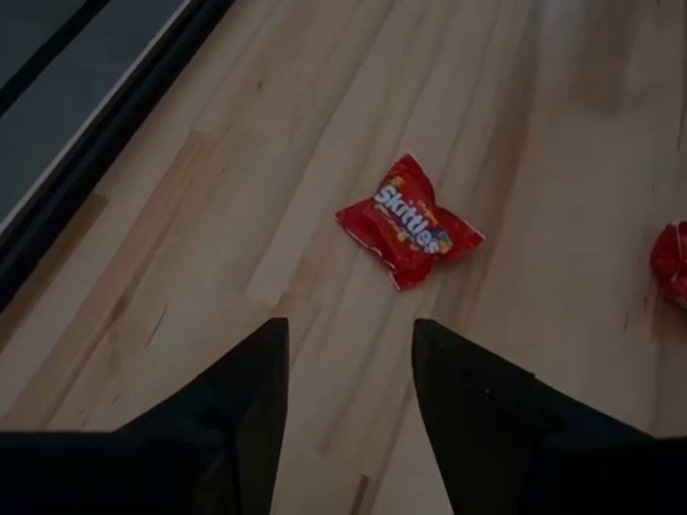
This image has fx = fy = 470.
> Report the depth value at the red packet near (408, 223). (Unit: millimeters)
308 mm
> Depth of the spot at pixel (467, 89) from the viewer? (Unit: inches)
15.1 in
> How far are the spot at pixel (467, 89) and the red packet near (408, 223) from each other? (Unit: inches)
5.9 in
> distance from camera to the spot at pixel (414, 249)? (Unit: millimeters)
306 mm
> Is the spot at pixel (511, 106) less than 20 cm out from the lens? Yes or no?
No
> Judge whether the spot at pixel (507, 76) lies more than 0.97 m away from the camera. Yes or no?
No
